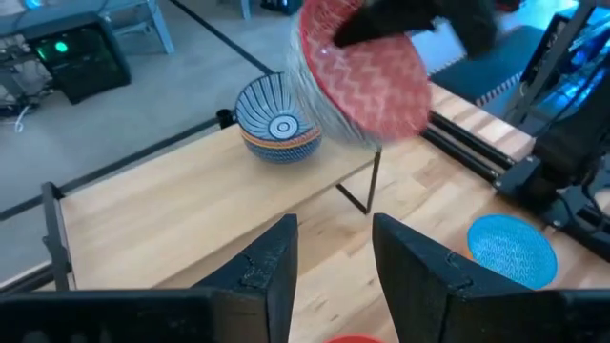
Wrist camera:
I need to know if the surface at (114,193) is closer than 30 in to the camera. yes
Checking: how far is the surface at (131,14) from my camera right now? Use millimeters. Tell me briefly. The distance between the lens and the surface at (131,14) is 2875 mm.
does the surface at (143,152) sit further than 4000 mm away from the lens no
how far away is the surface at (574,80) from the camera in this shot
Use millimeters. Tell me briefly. From the lens, the surface at (574,80) is about 2120 mm away.
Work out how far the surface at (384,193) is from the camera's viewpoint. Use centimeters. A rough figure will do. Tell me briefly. The surface at (384,193) lies at roughly 61 cm from the camera.
